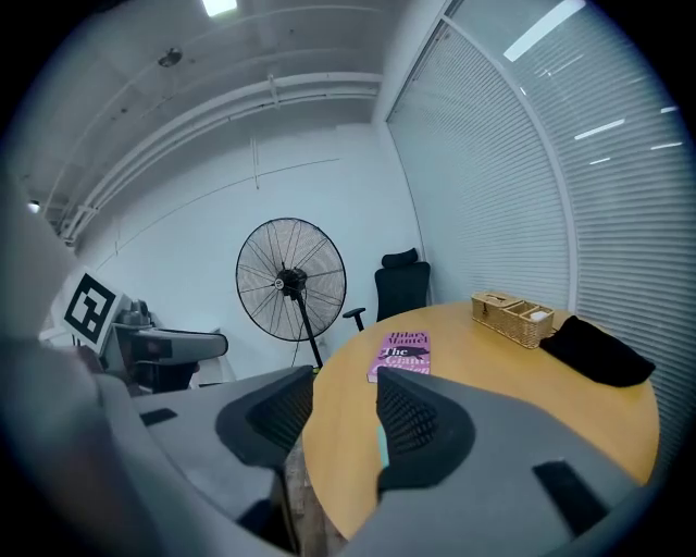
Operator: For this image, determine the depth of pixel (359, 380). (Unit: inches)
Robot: About 16.7 in
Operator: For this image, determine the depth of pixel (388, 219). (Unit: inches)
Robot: About 58.2 in
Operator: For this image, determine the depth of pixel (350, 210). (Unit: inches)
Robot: About 57.1 in
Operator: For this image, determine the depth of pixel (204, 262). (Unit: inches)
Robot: About 51.4 in
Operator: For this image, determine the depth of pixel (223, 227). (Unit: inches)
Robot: About 51.4 in
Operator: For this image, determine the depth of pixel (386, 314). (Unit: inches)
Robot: About 54.7 in
